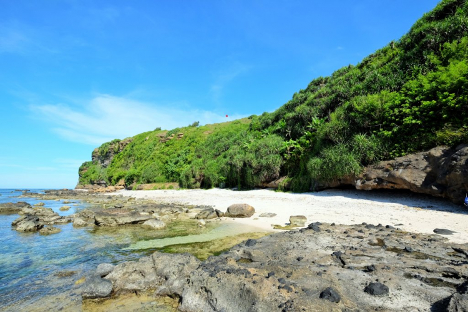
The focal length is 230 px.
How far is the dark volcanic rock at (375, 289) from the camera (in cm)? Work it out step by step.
Edges: (364, 288), (389, 289)
True size: about 36.7 cm
Size in the image = sqrt((389 - 364)^2 + (289 - 288)^2) = 25 px
Depth = focal length * true size / size in the image = 230 * 36.7 / 25 = 337.6 cm
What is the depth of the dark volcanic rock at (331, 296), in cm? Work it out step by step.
Edges: (320, 292), (341, 299)
True size: about 31.0 cm
Size in the image = sqrt((341 - 320)^2 + (299 - 292)^2) = 22 px
Depth = focal length * true size / size in the image = 230 * 31.0 / 22 = 324.1 cm
